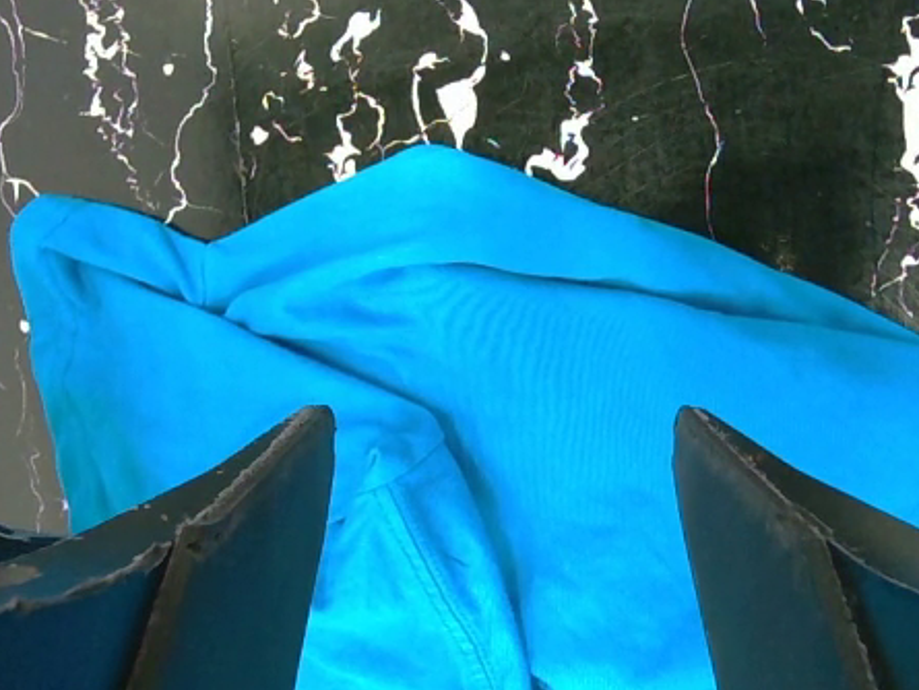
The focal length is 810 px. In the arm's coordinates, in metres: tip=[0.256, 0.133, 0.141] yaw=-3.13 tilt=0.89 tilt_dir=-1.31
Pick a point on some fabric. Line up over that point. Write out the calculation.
Fabric: pixel (504, 335)
Going straight down, the gripper lands at: (613, 377)
Offset right in the image ≈ -0.037 m
Offset up in the image ≈ 0.013 m
Image right, in the arm's axes = (cos(yaw), sin(yaw)) = (cos(-3.13), sin(-3.13)) = (-1.000, -0.012)
Image up, in the arm's axes = (-sin(yaw), cos(yaw)) = (0.012, -1.000)
Move = offset right * image right + offset up * image up = -0.037 * (-1.000, -0.012) + 0.013 * (0.012, -1.000) = (0.037, -0.013) m
Goal = tip + move = (0.256, 0.133) + (0.037, -0.013) = (0.293, 0.120) m
Distance to move = sqrt(0.037^2 + (-0.013)^2) = 0.039 m
Lined up before moving (within 0.02 m)? 0.039 >= 0.02, so no
